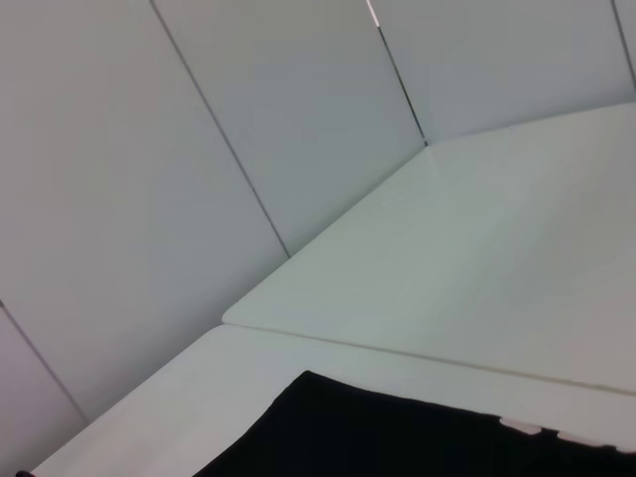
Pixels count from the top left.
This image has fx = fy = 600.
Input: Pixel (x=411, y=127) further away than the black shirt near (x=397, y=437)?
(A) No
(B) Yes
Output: B
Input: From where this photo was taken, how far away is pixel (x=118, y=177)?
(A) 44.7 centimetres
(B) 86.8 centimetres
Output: B
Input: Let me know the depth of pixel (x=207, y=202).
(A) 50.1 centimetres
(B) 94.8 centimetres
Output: B
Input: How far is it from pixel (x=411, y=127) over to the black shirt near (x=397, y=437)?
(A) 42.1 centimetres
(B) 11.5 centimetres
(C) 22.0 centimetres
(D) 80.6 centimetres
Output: D
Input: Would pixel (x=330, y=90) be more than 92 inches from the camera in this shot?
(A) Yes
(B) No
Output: B
